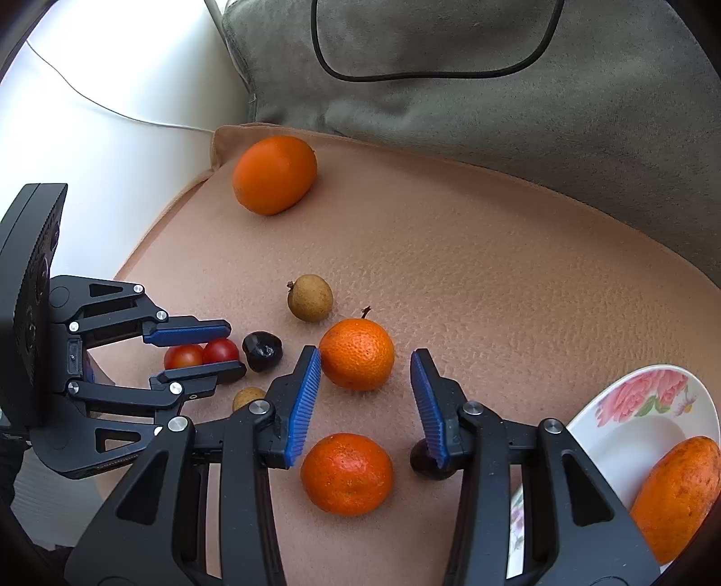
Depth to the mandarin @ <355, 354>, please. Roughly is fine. 0.12 m
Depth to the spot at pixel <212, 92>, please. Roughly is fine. 0.25 m
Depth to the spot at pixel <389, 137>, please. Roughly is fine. 0.20 m
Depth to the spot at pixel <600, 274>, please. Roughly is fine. 0.13 m
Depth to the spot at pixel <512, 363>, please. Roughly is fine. 0.12 m
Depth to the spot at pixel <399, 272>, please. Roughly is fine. 0.17 m
